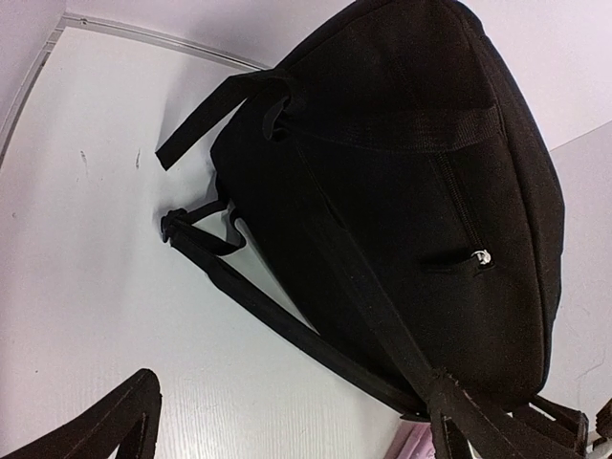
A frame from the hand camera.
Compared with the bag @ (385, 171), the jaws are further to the left in the image.
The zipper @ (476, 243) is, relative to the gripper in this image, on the right.
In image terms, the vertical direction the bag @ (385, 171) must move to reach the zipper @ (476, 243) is down.
